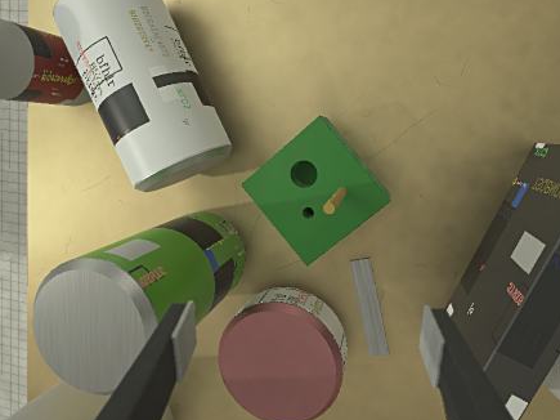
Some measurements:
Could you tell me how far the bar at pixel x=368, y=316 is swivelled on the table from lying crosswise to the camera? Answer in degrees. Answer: approximately 77°
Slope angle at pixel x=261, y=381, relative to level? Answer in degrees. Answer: approximately 0°
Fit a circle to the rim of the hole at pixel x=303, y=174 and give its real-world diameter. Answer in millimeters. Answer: approximately 17 mm
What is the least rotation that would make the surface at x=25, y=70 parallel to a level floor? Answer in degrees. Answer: approximately 89°
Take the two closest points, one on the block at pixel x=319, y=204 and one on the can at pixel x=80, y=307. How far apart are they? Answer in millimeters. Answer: approximately 35 mm
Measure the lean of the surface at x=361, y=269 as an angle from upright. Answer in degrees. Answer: approximately 90°
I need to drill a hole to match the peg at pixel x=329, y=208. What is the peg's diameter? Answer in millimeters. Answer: approximately 5 mm
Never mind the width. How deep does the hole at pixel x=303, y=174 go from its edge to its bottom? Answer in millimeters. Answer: approximately 16 mm
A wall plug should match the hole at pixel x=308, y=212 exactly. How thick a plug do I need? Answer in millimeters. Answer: approximately 7 mm
